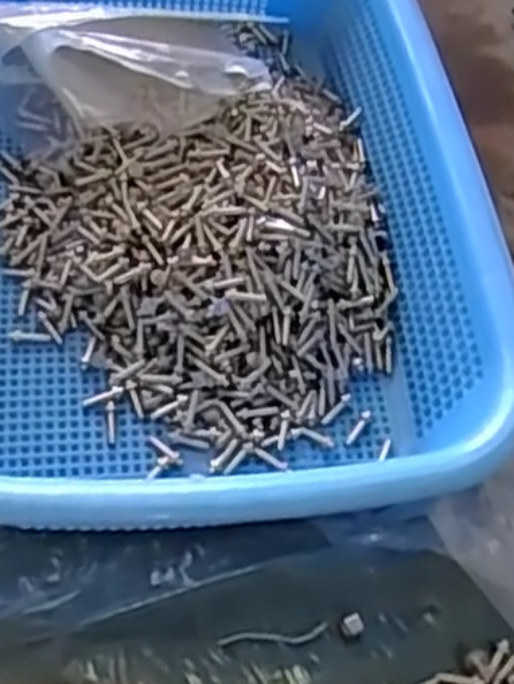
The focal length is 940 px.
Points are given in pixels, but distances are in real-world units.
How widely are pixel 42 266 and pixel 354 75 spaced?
6.59 inches

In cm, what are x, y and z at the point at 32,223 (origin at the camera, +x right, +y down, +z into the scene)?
(-9.2, -4.9, 37.9)

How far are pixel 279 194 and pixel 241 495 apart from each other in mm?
140

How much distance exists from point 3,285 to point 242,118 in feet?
0.396

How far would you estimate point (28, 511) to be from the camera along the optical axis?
0.256 m

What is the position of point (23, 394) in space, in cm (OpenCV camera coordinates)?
(-8.6, 1.8, 34.9)

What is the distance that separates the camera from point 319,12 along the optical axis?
1.433 feet

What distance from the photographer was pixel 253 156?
37.3 centimetres

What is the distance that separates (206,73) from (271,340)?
0.355ft

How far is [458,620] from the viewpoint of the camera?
33.3 centimetres

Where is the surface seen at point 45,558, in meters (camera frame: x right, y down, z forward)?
(-0.069, 0.069, 0.320)

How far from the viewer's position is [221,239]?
35.7 centimetres

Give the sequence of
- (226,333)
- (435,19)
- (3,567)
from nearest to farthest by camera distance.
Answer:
(3,567), (226,333), (435,19)

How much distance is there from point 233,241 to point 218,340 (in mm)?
38

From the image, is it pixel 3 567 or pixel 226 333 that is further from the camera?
pixel 226 333

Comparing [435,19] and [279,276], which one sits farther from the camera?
[435,19]

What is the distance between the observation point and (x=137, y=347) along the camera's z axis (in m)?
0.355

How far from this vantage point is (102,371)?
35.3 cm

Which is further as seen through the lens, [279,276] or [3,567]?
[279,276]

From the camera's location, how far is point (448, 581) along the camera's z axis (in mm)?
329

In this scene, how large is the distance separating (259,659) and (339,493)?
0.273 feet

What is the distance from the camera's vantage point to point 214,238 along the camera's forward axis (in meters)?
0.357

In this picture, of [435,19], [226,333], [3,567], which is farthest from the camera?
[435,19]
